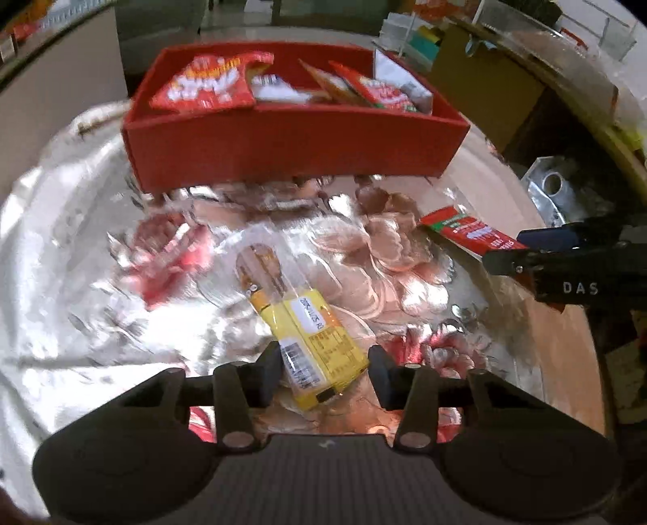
the spot at pixel (136, 383) camera depth	14.5 cm
the spot at pixel (460, 474) range from camera	4.6 cm
deeper of the spot at pixel (545, 262) and the spot at pixel (173, 448)	the spot at pixel (545, 262)
